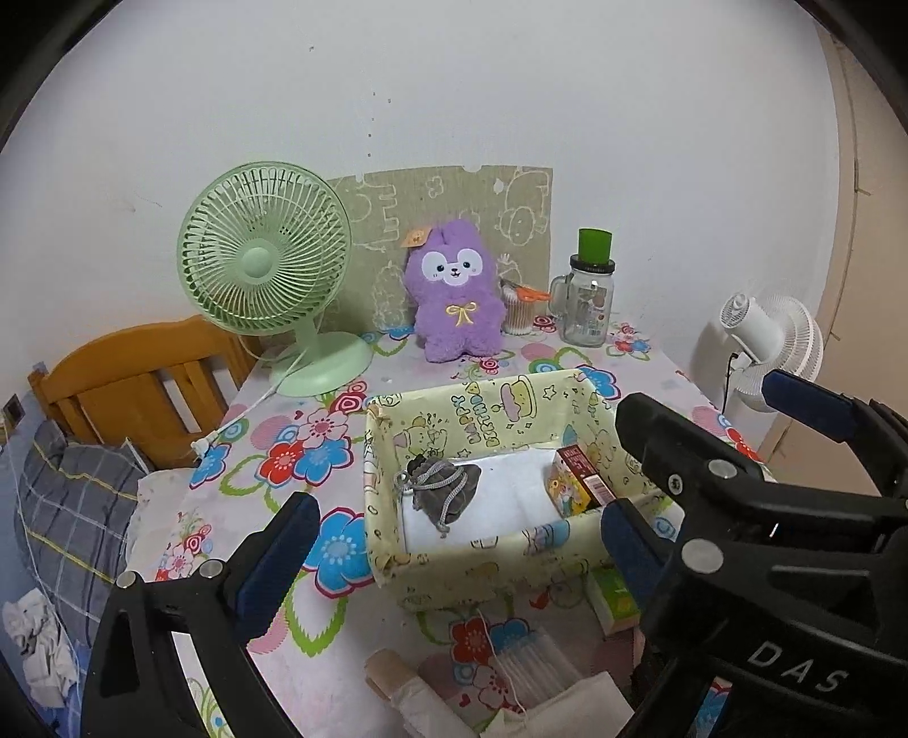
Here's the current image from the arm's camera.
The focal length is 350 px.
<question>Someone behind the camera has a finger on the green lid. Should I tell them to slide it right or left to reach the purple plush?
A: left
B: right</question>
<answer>A</answer>
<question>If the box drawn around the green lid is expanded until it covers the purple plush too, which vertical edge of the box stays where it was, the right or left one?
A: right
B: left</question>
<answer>A</answer>
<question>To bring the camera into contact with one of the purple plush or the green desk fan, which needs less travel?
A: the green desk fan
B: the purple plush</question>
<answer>A</answer>
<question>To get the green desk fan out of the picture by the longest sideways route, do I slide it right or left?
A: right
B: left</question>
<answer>A</answer>
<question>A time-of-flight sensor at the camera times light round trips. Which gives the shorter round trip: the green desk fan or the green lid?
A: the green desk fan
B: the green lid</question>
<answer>A</answer>
